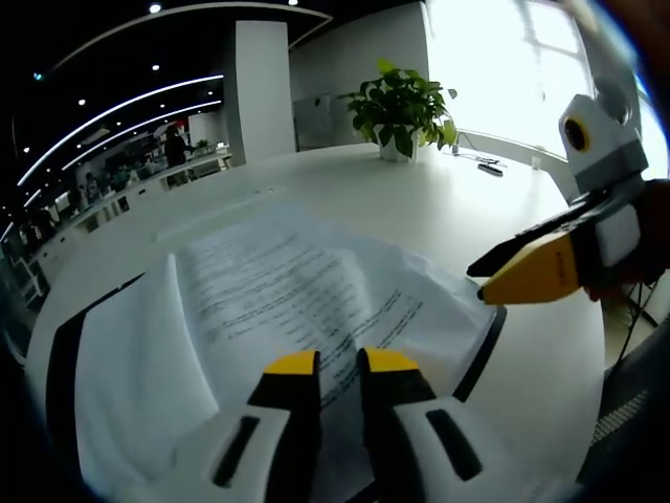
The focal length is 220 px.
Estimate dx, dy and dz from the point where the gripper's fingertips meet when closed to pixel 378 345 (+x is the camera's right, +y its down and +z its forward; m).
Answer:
(0.021, -0.003, 0.005)

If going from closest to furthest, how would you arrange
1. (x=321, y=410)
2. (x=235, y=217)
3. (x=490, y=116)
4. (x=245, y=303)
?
(x=321, y=410)
(x=245, y=303)
(x=235, y=217)
(x=490, y=116)

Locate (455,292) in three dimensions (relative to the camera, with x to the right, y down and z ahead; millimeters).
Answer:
(88, 30, 145)

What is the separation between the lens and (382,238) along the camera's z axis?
0.249 m

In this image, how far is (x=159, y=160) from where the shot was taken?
9.993ft

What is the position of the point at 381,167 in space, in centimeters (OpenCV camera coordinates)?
(12.9, -24.7, 60.2)

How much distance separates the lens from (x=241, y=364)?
112mm

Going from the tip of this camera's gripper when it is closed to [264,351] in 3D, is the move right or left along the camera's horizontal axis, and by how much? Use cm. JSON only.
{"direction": "left", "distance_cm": 4.8}

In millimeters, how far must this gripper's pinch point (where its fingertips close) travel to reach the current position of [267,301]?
74

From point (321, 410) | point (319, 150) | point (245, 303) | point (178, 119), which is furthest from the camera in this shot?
point (178, 119)

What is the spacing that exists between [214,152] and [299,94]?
1.913 m

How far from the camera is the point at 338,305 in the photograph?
0.152 metres

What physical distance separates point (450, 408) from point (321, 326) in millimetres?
98

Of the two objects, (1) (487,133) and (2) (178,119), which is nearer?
(1) (487,133)

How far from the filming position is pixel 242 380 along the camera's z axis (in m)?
0.103

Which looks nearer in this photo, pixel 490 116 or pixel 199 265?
pixel 199 265

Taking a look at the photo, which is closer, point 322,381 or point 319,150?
point 322,381

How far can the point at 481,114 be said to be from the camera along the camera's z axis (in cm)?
146.5

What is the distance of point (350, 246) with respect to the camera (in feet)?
0.721

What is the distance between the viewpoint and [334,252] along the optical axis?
21.3 cm

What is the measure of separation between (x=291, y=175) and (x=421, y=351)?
1.796ft

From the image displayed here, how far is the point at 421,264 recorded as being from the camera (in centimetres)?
17.9

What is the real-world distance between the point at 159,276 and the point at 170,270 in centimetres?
1.6

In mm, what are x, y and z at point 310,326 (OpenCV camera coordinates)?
(-18, 49, 138)

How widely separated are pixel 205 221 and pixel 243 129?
248.0 cm

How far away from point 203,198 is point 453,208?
560mm

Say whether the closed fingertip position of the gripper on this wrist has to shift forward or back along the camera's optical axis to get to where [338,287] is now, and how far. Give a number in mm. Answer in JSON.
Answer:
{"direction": "forward", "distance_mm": 53}
